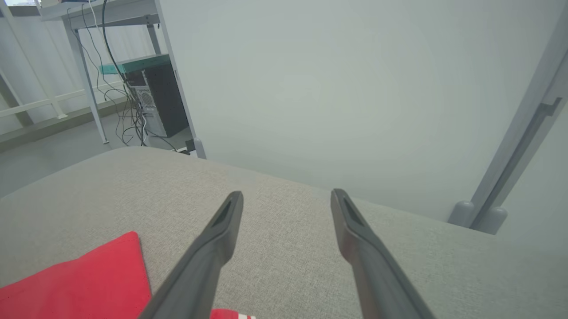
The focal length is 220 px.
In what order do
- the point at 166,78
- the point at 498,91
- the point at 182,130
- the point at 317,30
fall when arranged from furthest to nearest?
1. the point at 182,130
2. the point at 166,78
3. the point at 317,30
4. the point at 498,91

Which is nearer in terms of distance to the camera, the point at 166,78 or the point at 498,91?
the point at 498,91

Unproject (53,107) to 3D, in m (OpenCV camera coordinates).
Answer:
(-2.041, -0.624, 1.851)

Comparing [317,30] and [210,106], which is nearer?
[317,30]

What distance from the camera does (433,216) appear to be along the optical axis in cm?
59.5

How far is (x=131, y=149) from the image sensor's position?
601mm

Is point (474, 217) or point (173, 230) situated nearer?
point (173, 230)

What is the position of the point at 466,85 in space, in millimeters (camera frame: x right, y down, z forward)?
(366, -186, 425)

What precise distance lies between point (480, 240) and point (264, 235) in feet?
0.964

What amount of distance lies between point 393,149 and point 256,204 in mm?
405

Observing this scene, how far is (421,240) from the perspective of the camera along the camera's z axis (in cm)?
28.7

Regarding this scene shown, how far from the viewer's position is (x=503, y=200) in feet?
1.620

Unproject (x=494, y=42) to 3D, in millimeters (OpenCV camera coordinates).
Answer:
(381, -246, 372)

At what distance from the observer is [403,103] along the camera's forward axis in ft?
1.630

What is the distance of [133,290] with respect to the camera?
220 millimetres

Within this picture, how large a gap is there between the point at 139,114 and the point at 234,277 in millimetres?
1661

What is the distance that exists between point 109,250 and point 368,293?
12.47 inches

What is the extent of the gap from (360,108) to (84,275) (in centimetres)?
59.4

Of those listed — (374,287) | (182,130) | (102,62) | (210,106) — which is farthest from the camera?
(102,62)

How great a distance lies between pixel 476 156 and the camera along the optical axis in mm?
479

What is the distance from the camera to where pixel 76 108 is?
6.629ft

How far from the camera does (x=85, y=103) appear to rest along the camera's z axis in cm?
207.8

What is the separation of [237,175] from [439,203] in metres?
0.530
